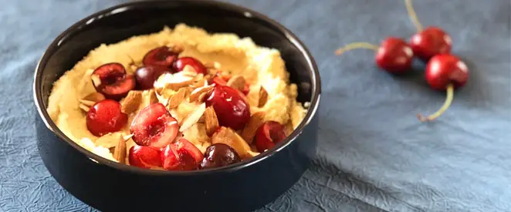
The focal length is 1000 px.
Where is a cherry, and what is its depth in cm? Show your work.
Position in the image: (445, 79)
Edges: (432, 119), (451, 55)
Span in pixels = √((451 - 432)² + (119 - 55)²) = 67 px
True span ≈ 3.7 cm
Depth = focal length · true span / span in pixels = 1000 · 3.7 / 67 = 55.2 cm
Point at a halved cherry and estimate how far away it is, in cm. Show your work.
Position in the image: (153, 126)
Edges: (130, 129), (177, 124)
Span in pixels = √((177 - 130)² + (129 - 124)²) = 47 px
True span ≈ 2.2 cm
Depth = focal length · true span / span in pixels = 1000 · 2.2 / 47 = 46.8 cm
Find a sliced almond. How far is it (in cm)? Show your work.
Position in the image: (232, 141)
Edges: (216, 132), (251, 155)
Span in pixels = √((251 - 216)² + (155 - 132)²) = 42 px
True span ≈ 1.9 cm
Depth = focal length · true span / span in pixels = 1000 · 1.9 / 42 = 45.2 cm
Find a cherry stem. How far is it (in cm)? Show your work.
Position in the image: (357, 46)
Edges: (335, 51), (377, 45)
Span in pixels = √((377 - 335)² + (51 - 45)²) = 42 px
True span ≈ 2.4 cm
Depth = focal length · true span / span in pixels = 1000 · 2.4 / 42 = 57.1 cm
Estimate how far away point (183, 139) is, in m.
0.452
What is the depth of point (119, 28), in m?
0.520
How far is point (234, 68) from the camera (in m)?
0.522
